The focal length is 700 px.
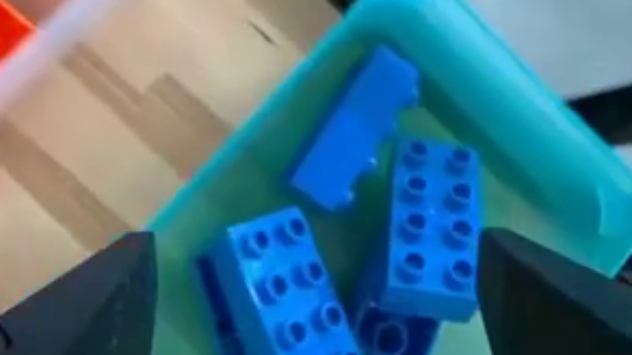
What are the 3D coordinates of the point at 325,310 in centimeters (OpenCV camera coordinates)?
(0.3, 4.5, 24.1)

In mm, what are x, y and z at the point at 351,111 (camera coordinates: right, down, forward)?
(13, -25, 260)

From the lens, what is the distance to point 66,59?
265mm

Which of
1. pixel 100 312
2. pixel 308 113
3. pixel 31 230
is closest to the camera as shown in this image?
pixel 100 312

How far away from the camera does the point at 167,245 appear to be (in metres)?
0.271

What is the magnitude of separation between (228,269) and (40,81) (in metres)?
0.105

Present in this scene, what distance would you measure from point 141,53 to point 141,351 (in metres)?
0.199

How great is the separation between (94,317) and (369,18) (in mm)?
206

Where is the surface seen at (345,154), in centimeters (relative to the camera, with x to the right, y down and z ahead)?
(1.0, -0.9, 25.8)

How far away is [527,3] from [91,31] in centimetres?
118.7

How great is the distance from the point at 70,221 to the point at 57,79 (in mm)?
56

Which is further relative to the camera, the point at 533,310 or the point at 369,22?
the point at 369,22

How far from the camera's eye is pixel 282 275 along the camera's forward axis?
237 millimetres

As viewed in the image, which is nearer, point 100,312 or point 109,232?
point 100,312

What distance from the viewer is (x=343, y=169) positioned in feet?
0.845

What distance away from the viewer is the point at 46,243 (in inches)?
10.17

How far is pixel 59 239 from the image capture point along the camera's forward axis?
26.0 cm

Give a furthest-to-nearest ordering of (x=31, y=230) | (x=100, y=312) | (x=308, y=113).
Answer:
(x=308, y=113)
(x=31, y=230)
(x=100, y=312)

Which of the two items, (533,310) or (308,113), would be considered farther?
(308,113)

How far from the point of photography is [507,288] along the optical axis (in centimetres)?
9.7

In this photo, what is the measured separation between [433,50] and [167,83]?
10.5 centimetres

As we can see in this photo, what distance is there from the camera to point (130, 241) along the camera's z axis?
0.329 ft

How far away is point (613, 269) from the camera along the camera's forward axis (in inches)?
9.81
